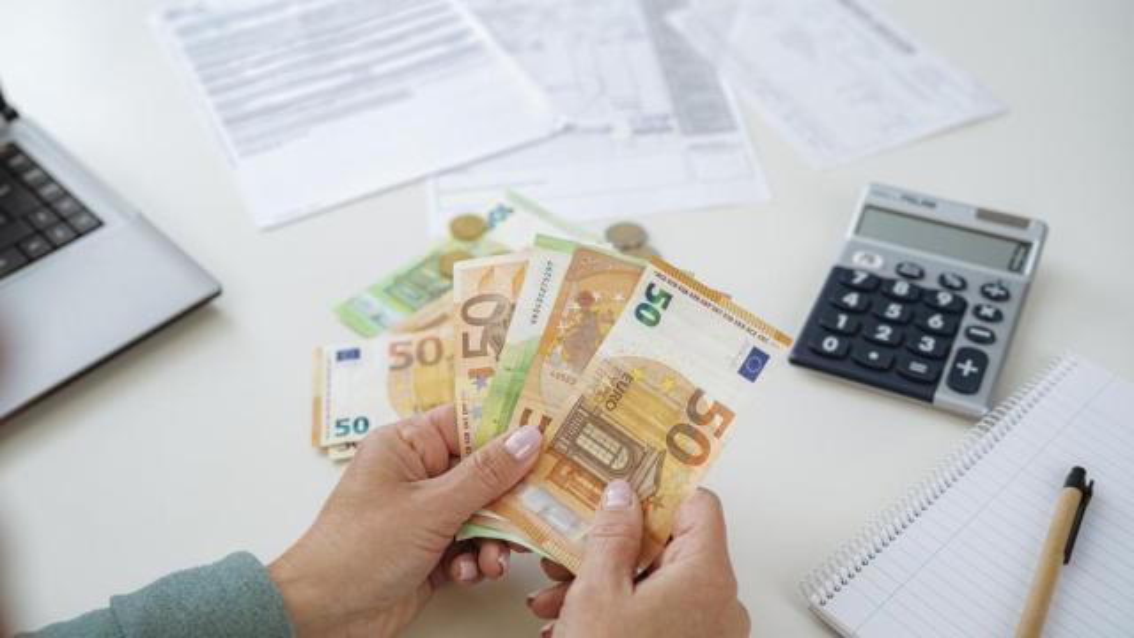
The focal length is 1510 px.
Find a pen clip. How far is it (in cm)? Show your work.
Location: (1078, 520)
Edges: (1064, 564), (1092, 479)
Size in the image = √((1092 - 1064)² + (564 - 479)²) = 89 px
Actual size ≈ 3.8 cm
Distance from the camera = focal length × actual size / size in the image = 1510 × 3.8 / 89 = 64.5 cm
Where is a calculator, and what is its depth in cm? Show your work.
Location: (924, 298)
Edges: (821, 371), (1037, 220)
Size in the image = √((1037 - 821)² + (371 - 220)²) = 264 px
Actual size ≈ 12.8 cm
Distance from the camera = focal length × actual size / size in the image = 1510 × 12.8 / 264 = 73.2 cm
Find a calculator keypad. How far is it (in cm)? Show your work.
Location: (902, 330)
Edges: (805, 328), (994, 334)
Size in the image = √((994 - 805)² + (334 - 328)²) = 189 px
Actual size ≈ 9.1 cm
Distance from the camera = focal length × actual size / size in the image = 1510 × 9.1 / 189 = 72.7 cm
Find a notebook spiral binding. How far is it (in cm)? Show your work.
Location: (931, 488)
Edges: (807, 598), (1072, 360)
Size in the image = √((1072 - 807)² + (598 - 360)²) = 356 px
Actual size ≈ 15.6 cm
Distance from the camera = focal length × actual size / size in the image = 1510 × 15.6 / 356 = 66.2 cm
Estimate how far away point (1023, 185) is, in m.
0.815
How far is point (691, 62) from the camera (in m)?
0.895
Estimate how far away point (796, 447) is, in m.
0.695
